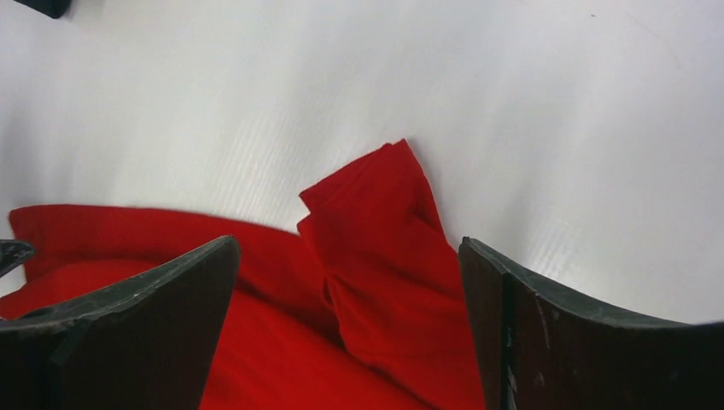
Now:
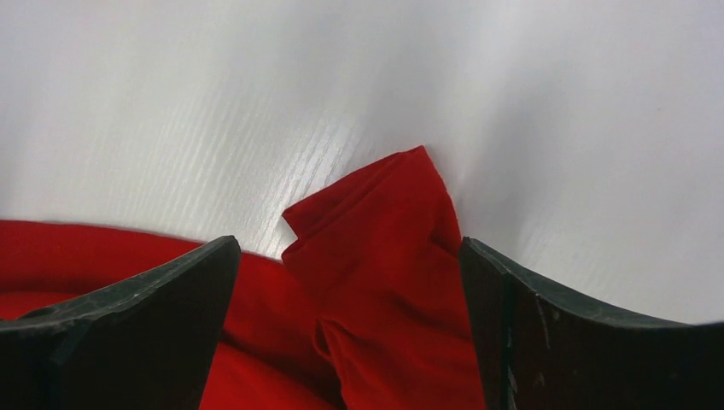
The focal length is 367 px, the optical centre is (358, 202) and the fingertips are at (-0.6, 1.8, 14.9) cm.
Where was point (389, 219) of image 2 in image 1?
[379, 196]
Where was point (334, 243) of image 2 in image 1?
[337, 215]
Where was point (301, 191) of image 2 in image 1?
[316, 177]
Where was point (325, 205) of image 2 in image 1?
[332, 187]
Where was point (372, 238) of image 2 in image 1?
[366, 211]
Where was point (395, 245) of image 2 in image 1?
[383, 217]
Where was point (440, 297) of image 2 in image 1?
[420, 259]
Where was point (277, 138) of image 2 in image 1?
[298, 137]
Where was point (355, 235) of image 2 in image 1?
[354, 209]
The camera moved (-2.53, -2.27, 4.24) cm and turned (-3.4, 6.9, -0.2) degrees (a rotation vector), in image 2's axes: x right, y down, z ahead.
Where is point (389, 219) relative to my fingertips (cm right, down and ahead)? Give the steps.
Same point in image 1: (379, 196)
Lens distortion: small
Corrected for the turn = (379, 196) rotated by (3.4, -6.9, 0.2) degrees = (335, 174)
Shift in x = 335 − 389 = -54 px
Pixels from centre = 335 − 358 = -23 px
Depth = (focal length × move right − pixels from centre × move ahead) ÷ shift = (367 × (-2.53) − (-23) × 4.24) ÷ (-54) = (-928.51 − (-97.52)) ÷ (-54) = -830.99 ÷ (-54) = 15.4 cm
Right of the camera = (x − centre x) × depth ÷ focal length = (389 − 358) × 15.4 ÷ 367 = 1.3 cm
Down from the camera = (y − centre y) × depth ÷ focal length = (219 − 202) × 15.4 ÷ 367 = 0.7 cm
From the fingertips = (right, down, depth) − fingertips = (1.3, 0.7, 15.4) − (-0.6, 1.8, 14.9) = (1.9, -1.1, 0.5) cm
If I closed now, would that point be between the fingertips? maybe
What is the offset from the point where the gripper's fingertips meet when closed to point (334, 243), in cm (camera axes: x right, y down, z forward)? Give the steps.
Same point in image 1: (337, 215)
Lens distortion: small
Corrected for the turn = (337, 215) rotated by (3.4, -6.9, 0.2) degrees = (292, 193)
Shift in y = 193 − 243 = -50 px
Pixels from centre = 193 − 202 = -9 px
Depth = (focal length × move down − pixels from centre × move ahead) ÷ shift = (367 × (-2.27) − (-9) × 4.24) ÷ (-50) = (-833.09 − (-38.16)) ÷ (-50) = -794.93 ÷ (-50) = 15.9 cm
Right of the camera = (x − centre x) × depth ÷ focal length = (334 − 358) × 15.9 ÷ 367 = -1.0 cm
Down from the camera = (y − centre y) × depth ÷ focal length = (243 − 202) × 15.9 ÷ 367 = 1.8 cm
From the fingertips = (right, down, depth) − fingertips = (-1.0, 1.8, 15.9) − (-0.6, 1.8, 14.9) = (-0.4, 0.0, 1.0) cm
If I closed now, would that point be between the fingertips? maybe
